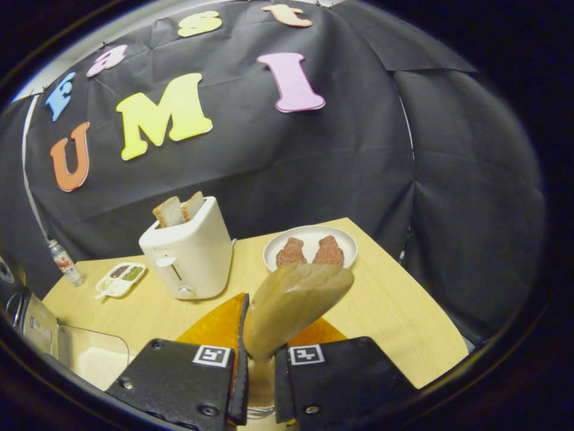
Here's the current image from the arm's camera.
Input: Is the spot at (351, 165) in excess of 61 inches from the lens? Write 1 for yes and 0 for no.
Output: 0
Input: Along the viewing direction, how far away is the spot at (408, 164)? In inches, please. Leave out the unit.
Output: 25.6
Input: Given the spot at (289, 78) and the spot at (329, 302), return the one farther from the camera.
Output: spot at (289, 78)
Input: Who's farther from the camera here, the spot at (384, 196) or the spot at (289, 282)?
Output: spot at (384, 196)
